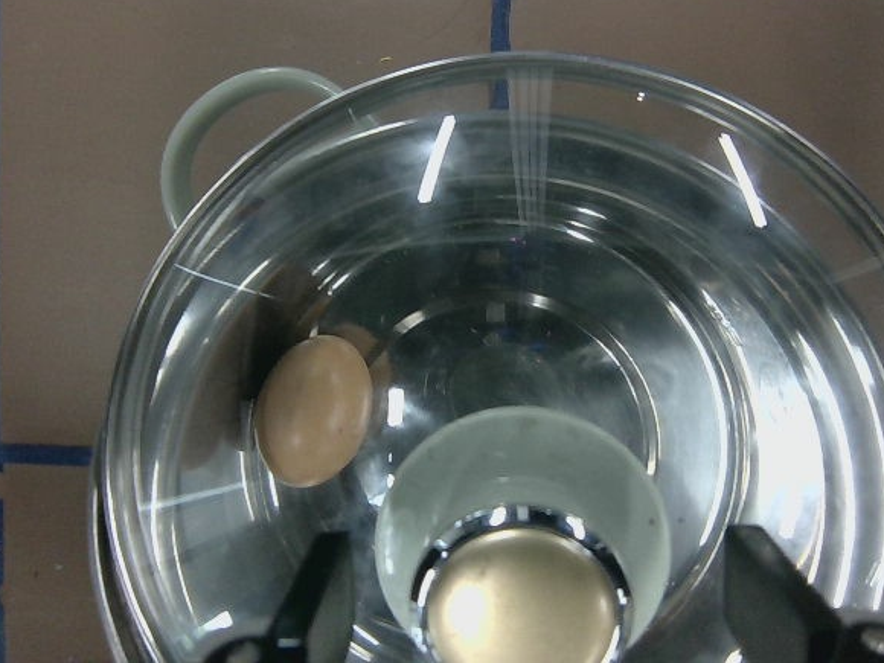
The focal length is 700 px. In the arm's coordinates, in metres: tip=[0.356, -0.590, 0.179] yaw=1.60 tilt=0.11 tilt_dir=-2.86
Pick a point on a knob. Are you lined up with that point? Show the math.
Knob: pixel (517, 602)
Spot straight below the gripper: (535, 557)
Error right in the image ≈ -0.005 m
Error up in the image ≈ -0.007 m
Image right, in the arm's axes = (cos(yaw), sin(yaw)) = (cos(1.60), sin(1.60)) = (-0.029, 1.000)
Image up, in the arm's axes = (-sin(yaw), cos(yaw)) = (-1.000, -0.029)
Move = error right × image right + error up × image up = -0.005 × (-0.029, 1.000) + (-0.007) × (-1.000, -0.029) = (0.007, -0.005) m
Target = tip + move = (0.356, -0.590) + (0.007, -0.005) = (0.363, -0.595) m
Distance to move = √(0.007² + (-0.005)²) = 0.009 m
Lined up (within 0.02 m)? 0.009 < 0.02, so yes
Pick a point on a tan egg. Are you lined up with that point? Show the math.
Tan egg: pixel (314, 412)
Spot straight below the gripper: (535, 557)
Error right in the image ≈ -0.076 m
Error up in the image ≈ 0.019 m
Image right, in the arm's axes = (cos(yaw), sin(yaw)) = (cos(1.60), sin(1.60)) = (-0.029, 1.000)
Image up, in the arm's axes = (-sin(yaw), cos(yaw)) = (-1.000, -0.029)
Move = error right × image right + error up × image up = -0.076 × (-0.029, 1.000) + 0.019 × (-1.000, -0.029) = (-0.017, -0.077) m
Target = tip + move = (0.356, -0.590) + (-0.017, -0.077) = (0.339, -0.667) m
Distance to move = √((-0.017)² + (-0.077)²) = 0.079 m
Lined up (within 0.02 m)? 0.079 ≥ 0.02, so no
